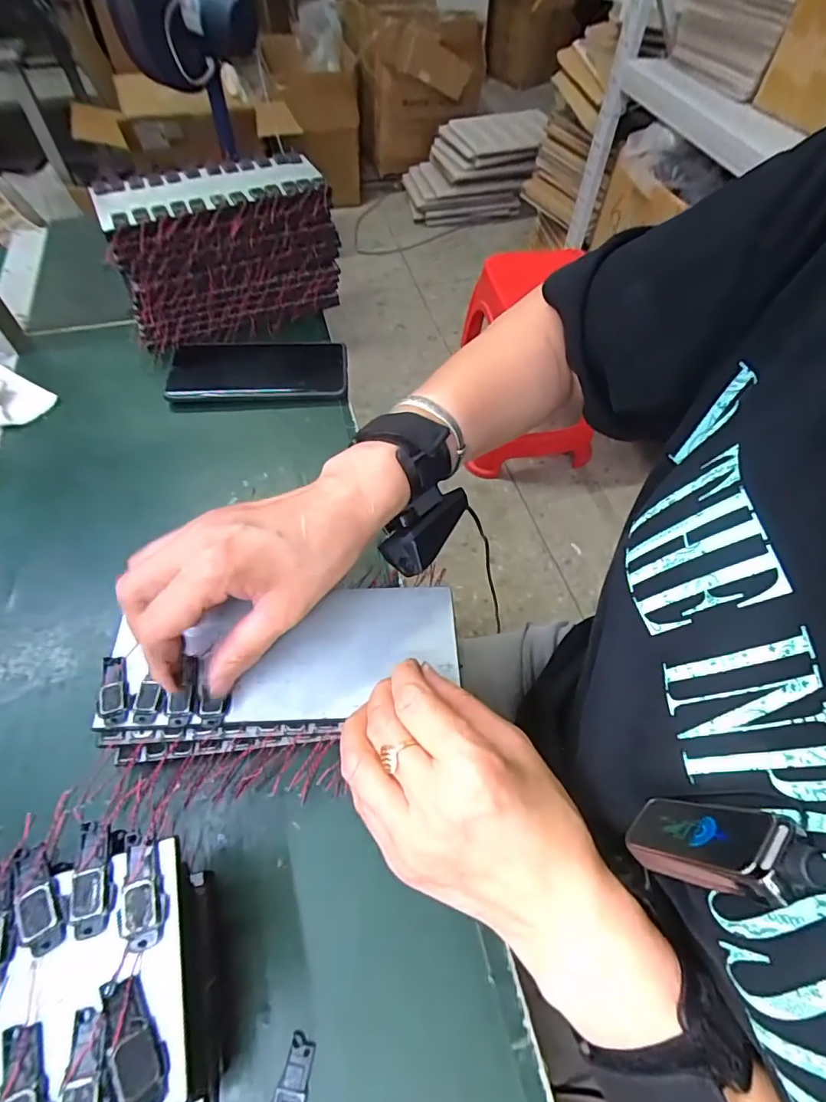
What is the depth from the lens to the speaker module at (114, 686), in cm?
28.1
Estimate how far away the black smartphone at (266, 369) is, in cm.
47.7
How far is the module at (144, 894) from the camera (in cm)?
20.0
